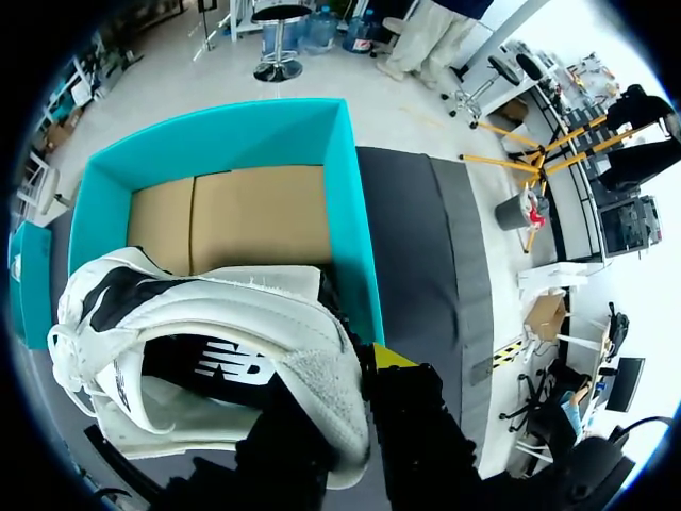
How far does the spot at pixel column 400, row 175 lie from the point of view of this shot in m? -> Looks like 0.365m.
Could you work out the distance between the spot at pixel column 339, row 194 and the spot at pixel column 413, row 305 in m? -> My estimate is 0.204m.
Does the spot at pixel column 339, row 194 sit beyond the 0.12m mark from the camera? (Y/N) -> Y
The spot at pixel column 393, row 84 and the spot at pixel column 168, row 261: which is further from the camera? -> I'd go with the spot at pixel column 393, row 84.
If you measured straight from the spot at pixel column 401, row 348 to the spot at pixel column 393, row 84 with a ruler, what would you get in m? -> Estimated: 1.980m.
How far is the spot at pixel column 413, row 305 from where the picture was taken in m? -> The spot at pixel column 413, row 305 sits about 0.339m away.
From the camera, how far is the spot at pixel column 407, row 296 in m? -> About 0.338m from the camera.
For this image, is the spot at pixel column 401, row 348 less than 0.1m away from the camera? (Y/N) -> N
